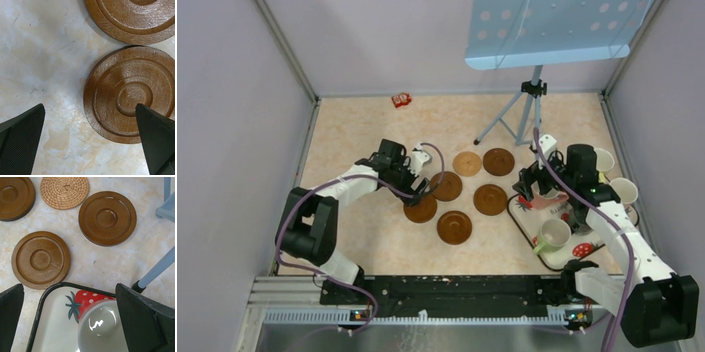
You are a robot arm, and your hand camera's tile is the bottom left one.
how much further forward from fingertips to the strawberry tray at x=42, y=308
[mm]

39

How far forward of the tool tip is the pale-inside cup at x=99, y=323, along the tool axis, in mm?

20

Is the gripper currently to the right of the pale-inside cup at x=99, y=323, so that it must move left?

No

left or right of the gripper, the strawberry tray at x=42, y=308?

left

